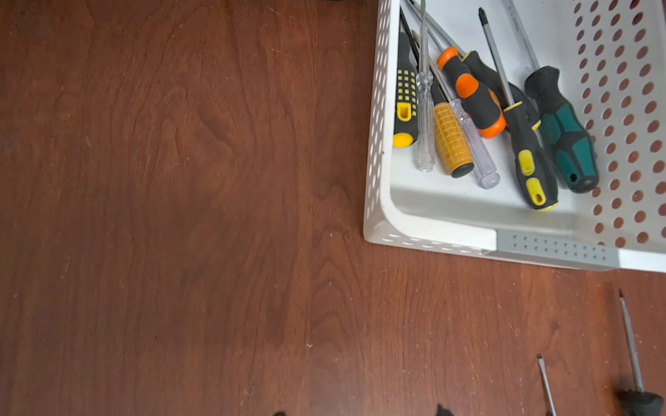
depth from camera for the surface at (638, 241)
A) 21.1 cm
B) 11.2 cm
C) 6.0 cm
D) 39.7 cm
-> A
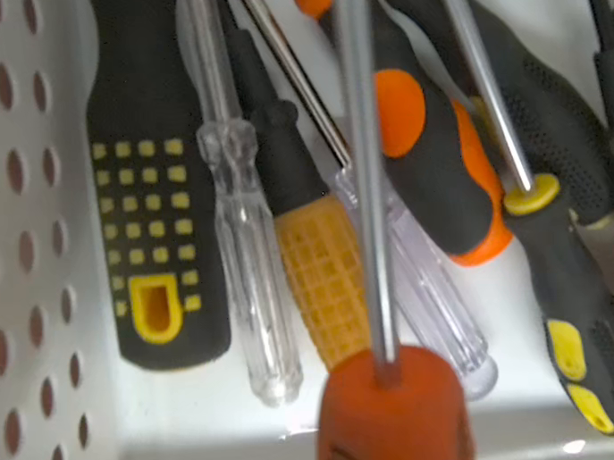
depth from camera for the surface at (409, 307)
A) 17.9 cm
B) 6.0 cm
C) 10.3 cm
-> A
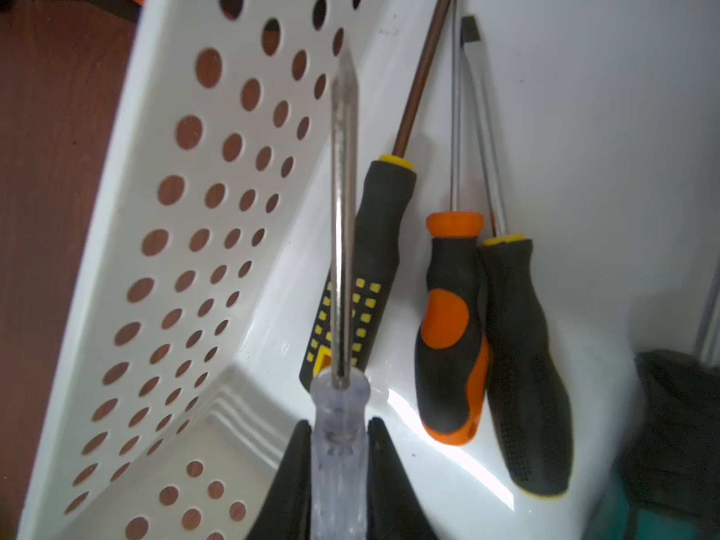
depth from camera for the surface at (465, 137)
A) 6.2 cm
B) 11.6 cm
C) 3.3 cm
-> B
